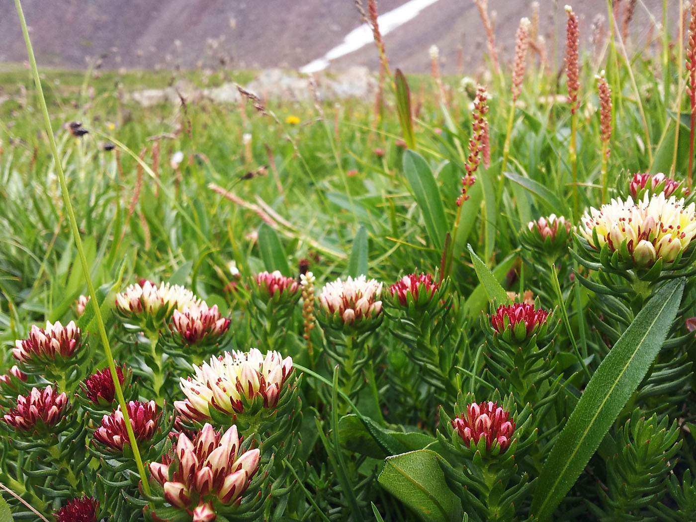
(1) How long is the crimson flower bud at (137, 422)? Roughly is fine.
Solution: approximately 2 cm
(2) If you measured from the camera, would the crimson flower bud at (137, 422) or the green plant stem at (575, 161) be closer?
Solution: the crimson flower bud
